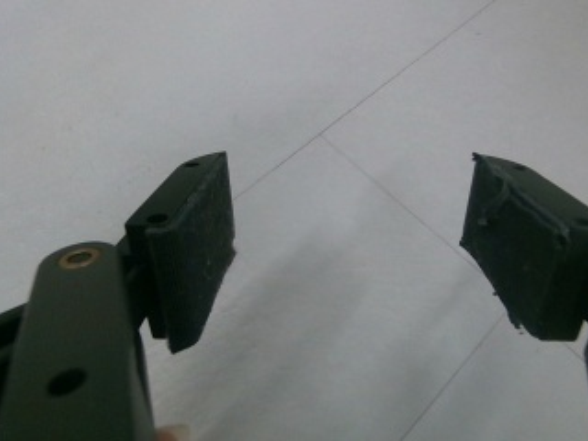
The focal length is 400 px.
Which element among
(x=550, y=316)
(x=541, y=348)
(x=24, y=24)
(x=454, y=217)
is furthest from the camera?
(x=24, y=24)

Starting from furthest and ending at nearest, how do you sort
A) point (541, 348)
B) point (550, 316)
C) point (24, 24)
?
1. point (24, 24)
2. point (541, 348)
3. point (550, 316)

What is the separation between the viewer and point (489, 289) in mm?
128

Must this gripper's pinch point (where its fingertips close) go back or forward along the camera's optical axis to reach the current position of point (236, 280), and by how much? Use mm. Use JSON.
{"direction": "forward", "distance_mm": 27}

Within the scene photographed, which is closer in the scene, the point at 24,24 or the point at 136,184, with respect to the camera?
the point at 136,184

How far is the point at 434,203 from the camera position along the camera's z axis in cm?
14.2

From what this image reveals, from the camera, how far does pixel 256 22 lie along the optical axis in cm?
18.7

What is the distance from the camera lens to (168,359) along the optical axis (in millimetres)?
124

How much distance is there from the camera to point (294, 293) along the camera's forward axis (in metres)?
0.131

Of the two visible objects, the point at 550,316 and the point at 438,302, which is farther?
the point at 438,302

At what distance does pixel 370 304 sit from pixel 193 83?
4.61 inches

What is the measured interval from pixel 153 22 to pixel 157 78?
0.035 m

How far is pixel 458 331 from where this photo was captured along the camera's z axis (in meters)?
0.123

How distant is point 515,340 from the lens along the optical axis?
4.73 inches

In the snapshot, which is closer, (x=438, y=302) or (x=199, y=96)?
(x=438, y=302)

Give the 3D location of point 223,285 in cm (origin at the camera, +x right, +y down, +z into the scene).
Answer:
(-2.3, 2.2, 13.4)

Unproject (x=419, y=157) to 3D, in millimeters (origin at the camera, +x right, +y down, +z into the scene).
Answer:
(49, -25, 151)

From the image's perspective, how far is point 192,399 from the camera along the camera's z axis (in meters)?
0.119

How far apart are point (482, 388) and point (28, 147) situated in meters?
0.183

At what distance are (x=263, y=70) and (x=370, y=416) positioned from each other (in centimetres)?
14.0

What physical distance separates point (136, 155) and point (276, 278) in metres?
0.074

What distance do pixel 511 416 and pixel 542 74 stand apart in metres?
0.141

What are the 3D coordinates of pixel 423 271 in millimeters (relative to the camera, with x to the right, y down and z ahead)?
(44, 17, 132)

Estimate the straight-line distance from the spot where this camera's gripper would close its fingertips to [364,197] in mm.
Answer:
40

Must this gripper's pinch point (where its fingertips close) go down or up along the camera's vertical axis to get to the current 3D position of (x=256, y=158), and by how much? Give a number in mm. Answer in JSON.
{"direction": "up", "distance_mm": 19}

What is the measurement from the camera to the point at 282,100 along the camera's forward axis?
166mm

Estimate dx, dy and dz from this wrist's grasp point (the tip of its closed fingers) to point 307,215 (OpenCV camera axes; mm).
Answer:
(-8, 3, 36)
